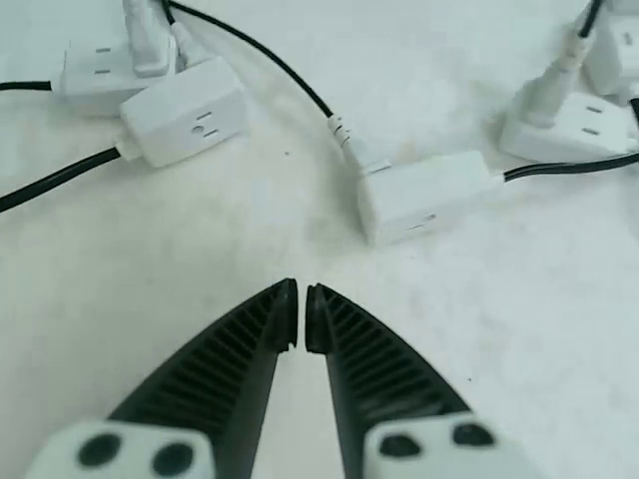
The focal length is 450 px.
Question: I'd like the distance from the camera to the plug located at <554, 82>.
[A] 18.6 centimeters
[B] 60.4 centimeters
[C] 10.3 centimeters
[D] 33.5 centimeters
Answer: A

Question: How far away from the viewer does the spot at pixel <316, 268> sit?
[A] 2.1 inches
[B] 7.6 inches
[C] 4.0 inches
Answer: B

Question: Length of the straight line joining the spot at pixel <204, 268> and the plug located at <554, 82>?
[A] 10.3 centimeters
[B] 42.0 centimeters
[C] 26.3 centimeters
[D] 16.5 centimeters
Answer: D

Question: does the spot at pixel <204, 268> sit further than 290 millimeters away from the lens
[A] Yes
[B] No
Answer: B

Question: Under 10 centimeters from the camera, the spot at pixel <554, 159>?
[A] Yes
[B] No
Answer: B

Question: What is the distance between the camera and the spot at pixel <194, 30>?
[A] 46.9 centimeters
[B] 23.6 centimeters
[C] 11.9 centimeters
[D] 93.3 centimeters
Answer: B

